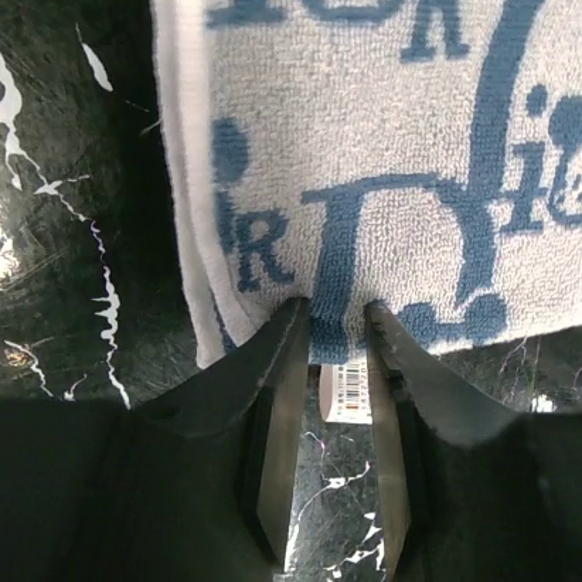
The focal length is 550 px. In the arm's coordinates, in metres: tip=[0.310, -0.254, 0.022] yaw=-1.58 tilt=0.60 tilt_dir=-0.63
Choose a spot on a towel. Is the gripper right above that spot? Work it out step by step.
Towel: pixel (500, 121)
Where the gripper would land: (333, 318)
Offset right in the picture ~ 0.042 m
Offset up in the picture ~ 0.052 m
Picture right, in the arm's axes = (cos(yaw), sin(yaw)) = (cos(-1.58), sin(-1.58)) = (-0.009, -1.000)
Picture up, in the arm's axes = (-sin(yaw), cos(yaw)) = (1.000, -0.009)
Move = offset right * picture right + offset up * picture up = 0.042 * (-0.009, -1.000) + 0.052 * (1.000, -0.009) = (0.052, -0.042) m
Target = tip + move = (0.310, -0.254) + (0.052, -0.042) = (0.362, -0.296) m
Distance to move = sqrt(0.052**2 + (-0.042)**2) = 0.067 m
Lined up (within 0.02 m)? 0.067 >= 0.02, so no
